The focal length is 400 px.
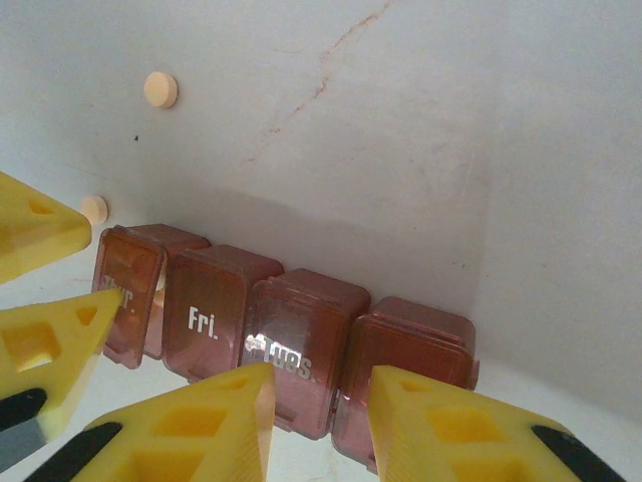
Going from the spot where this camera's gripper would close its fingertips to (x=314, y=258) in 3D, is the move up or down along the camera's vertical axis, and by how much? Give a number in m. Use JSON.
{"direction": "up", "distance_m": 0.028}

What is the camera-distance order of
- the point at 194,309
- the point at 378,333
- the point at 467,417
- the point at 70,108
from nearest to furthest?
the point at 467,417 < the point at 378,333 < the point at 194,309 < the point at 70,108

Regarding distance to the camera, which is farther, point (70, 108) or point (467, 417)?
point (70, 108)

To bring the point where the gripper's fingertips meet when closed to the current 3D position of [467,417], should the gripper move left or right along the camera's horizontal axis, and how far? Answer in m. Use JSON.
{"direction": "right", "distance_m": 0.025}

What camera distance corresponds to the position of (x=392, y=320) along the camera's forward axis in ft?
0.308

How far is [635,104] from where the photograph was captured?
0.084 m

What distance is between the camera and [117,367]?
16.7cm

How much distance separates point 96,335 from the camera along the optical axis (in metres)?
0.098

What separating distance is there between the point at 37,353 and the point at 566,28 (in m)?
0.144

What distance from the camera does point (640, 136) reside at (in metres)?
0.085

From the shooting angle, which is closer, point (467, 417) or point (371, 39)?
point (467, 417)

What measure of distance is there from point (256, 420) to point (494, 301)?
67 millimetres

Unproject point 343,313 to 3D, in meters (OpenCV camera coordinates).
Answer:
(0.006, 0.018, 0.097)

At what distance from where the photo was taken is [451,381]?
87 mm

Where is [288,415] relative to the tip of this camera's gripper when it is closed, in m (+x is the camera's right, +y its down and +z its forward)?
(-0.010, 0.014, 0.013)

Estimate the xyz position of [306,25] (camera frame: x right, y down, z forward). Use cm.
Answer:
(-0.4, -6.1, 11.2)

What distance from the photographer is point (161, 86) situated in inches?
5.16

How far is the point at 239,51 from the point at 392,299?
8.8cm

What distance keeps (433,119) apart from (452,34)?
2.1cm

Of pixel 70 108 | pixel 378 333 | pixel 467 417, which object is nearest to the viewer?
pixel 467 417

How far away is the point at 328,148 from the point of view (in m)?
0.114

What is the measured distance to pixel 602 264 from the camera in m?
0.091

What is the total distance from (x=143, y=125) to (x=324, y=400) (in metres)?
0.113

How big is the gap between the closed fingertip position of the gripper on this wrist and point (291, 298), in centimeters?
2.2

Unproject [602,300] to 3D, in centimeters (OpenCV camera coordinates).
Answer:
(6.7, 1.4, 9.2)

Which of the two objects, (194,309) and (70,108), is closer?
(194,309)

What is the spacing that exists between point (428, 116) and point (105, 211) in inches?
4.99
